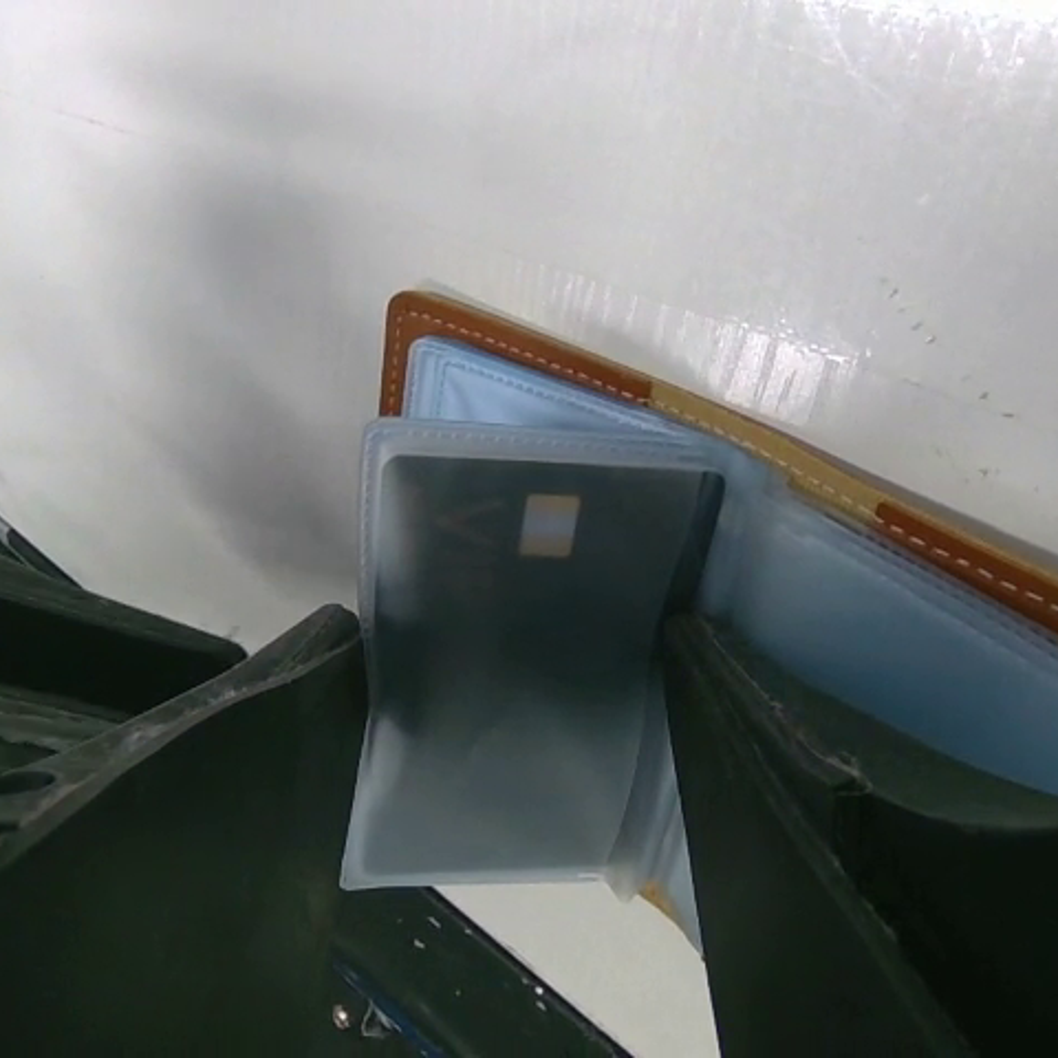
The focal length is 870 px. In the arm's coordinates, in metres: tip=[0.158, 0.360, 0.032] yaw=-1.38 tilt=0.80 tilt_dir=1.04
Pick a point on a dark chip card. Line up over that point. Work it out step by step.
Dark chip card: pixel (530, 596)
Going straight down, the gripper lands at: (520, 630)
Offset right in the image ≈ 0.006 m
Offset up in the image ≈ 0.010 m
Image right, in the arm's axes = (cos(yaw), sin(yaw)) = (cos(-1.38), sin(-1.38)) = (0.190, -0.982)
Image up, in the arm's axes = (-sin(yaw), cos(yaw)) = (0.982, 0.190)
Move = offset right * image right + offset up * image up = 0.006 * (0.190, -0.982) + 0.010 * (0.982, 0.190) = (0.011, -0.004) m
Goal = tip + move = (0.158, 0.360) + (0.011, -0.004) = (0.169, 0.356) m
Distance to move = sqrt(0.011^2 + (-0.004)^2) = 0.012 m
Lined up before moving (within 0.02 m)? 0.012 < 0.02, so yes
